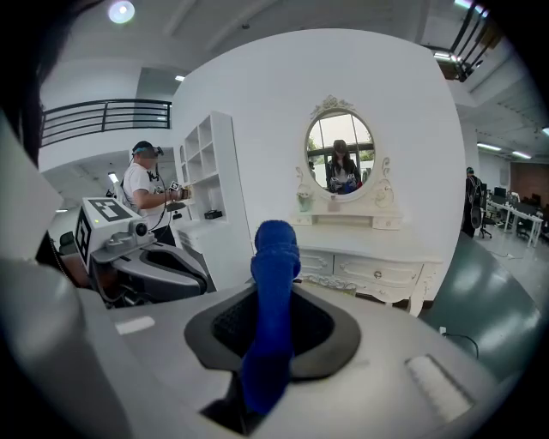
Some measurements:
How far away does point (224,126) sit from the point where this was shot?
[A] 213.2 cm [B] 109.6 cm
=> B
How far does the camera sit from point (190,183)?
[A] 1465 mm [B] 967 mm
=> A
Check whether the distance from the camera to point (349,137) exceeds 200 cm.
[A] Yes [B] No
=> B
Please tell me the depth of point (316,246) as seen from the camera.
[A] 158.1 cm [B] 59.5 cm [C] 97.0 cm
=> B
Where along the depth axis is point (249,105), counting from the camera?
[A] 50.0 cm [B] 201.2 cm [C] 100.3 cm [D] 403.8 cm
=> C
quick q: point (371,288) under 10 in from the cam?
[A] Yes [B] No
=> B
